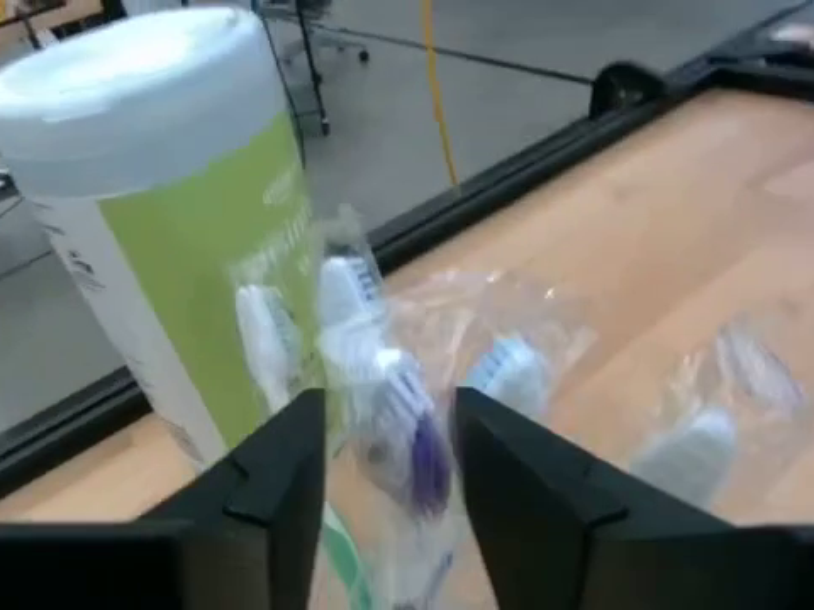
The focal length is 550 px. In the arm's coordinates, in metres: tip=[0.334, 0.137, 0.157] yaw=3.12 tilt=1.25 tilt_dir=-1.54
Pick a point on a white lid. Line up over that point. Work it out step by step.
White lid: at (158, 83)
Where the gripper would land: (390, 439)
Gap right in the image ≈ -0.058 m
Gap up in the image ≈ 0.098 m
Image right, in the arm's axes = (cos(yaw), sin(yaw)) = (cos(3.12), sin(3.12)) = (-1.000, 0.022)
Image up, in the arm's axes = (-sin(yaw), cos(yaw)) = (-0.022, -1.000)
Move = gap right × image right + gap up × image up = -0.058 × (-1.000, 0.022) + 0.098 × (-0.022, -1.000) = (0.056, -0.099) m
New position = tip + move = (0.334, 0.137) + (0.056, -0.099) = (0.390, 0.038) m
Distance to move = √(0.056² + (-0.099)²) = 0.114 m
Lined up before the move (within 0.02 m)? 0.114 ≥ 0.02, so no
